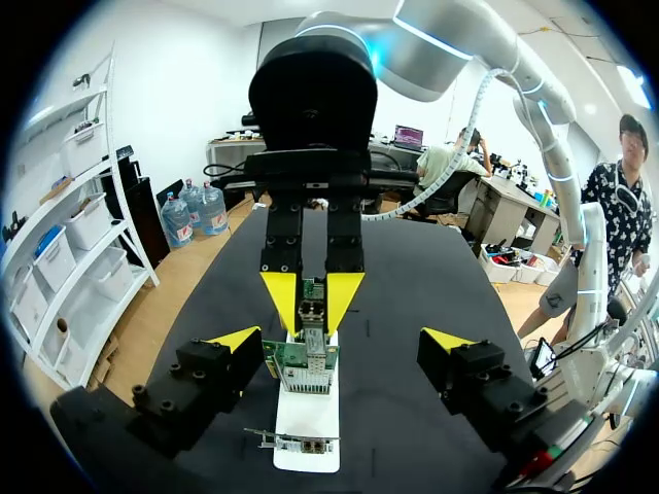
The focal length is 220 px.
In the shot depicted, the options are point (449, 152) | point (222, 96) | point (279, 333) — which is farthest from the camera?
point (222, 96)

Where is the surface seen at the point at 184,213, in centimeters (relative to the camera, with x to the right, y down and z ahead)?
(-136.7, -33.6, 153.6)

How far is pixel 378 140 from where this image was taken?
89.01 inches

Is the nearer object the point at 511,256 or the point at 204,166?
the point at 511,256

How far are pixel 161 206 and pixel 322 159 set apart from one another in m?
2.320

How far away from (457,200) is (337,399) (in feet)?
6.668

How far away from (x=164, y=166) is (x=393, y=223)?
2.258 m

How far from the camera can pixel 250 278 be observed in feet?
1.345

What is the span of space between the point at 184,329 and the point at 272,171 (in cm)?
33.4

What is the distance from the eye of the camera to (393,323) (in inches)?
14.08

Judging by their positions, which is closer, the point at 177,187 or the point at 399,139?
the point at 177,187

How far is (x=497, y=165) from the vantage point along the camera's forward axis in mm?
1568

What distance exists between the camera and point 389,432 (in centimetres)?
20.5

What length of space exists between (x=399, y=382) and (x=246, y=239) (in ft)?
1.520

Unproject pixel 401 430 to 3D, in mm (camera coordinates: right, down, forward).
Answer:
(82, 239, 207)

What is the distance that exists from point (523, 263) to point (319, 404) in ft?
7.295

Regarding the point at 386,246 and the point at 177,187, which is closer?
the point at 386,246

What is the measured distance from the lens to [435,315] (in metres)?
0.376

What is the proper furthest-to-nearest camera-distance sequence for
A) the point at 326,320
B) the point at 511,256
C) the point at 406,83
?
the point at 511,256 → the point at 406,83 → the point at 326,320

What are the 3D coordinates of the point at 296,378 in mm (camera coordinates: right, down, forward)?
(-45, 131, 194)

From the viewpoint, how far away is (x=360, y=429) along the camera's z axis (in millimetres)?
210

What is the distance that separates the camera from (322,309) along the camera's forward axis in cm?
11.6

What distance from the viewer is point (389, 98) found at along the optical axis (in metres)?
2.239
